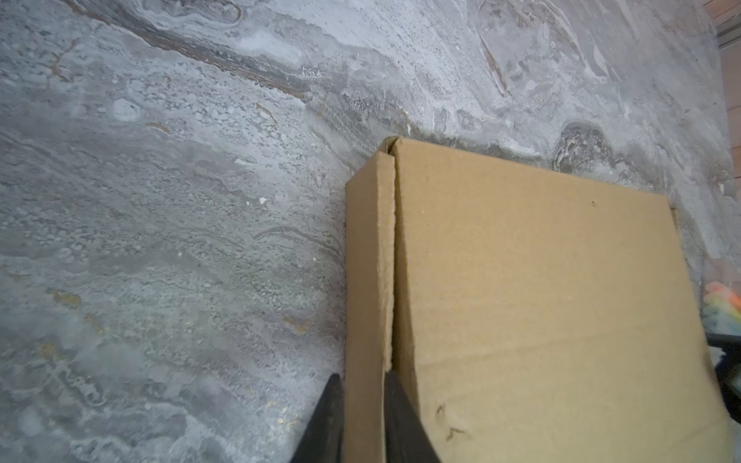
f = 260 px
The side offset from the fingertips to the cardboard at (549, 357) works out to 104 mm right.
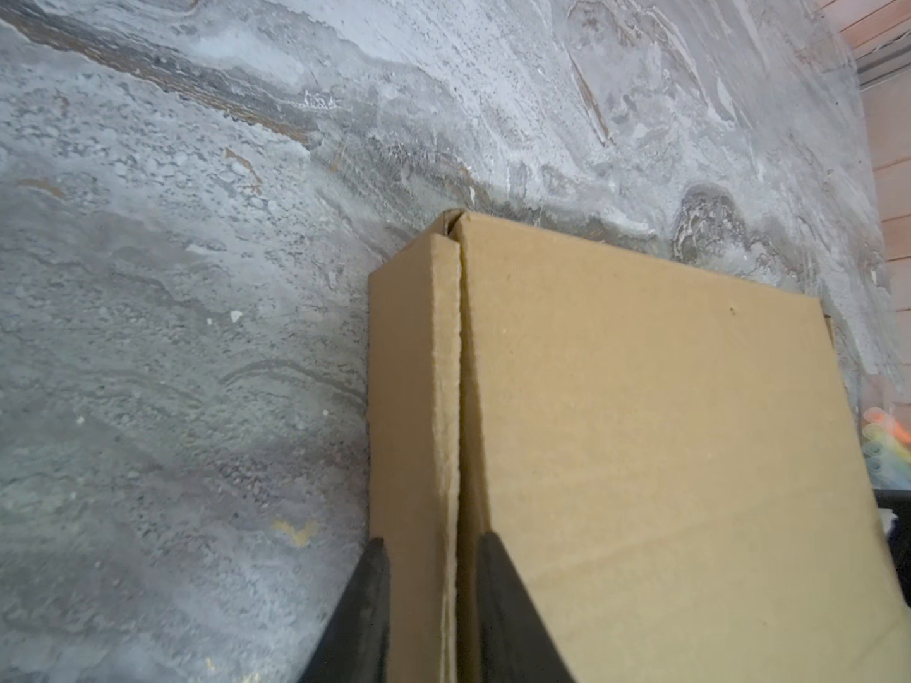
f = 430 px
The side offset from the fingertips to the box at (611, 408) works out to 61 mm right.
